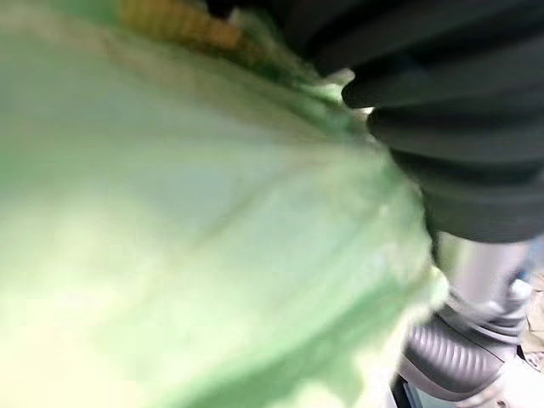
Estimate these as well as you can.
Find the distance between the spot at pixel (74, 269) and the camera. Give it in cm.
6.2

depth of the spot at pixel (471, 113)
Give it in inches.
2.4

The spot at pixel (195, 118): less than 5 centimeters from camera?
No

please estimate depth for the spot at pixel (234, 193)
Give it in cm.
7.9

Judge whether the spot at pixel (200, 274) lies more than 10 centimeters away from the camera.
No

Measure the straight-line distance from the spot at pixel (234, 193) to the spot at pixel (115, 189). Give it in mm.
31

